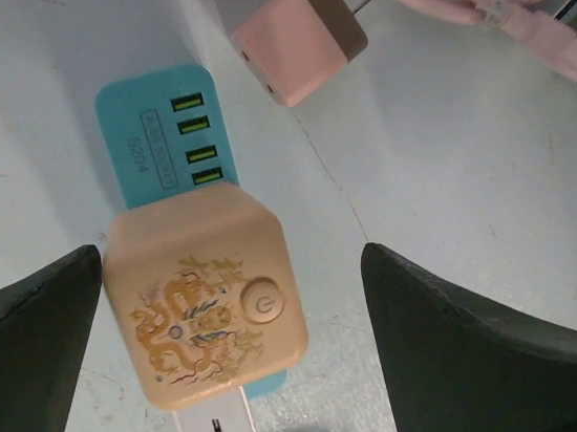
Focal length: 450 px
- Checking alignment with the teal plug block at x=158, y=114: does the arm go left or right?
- left
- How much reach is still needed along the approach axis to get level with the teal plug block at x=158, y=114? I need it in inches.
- 2 inches
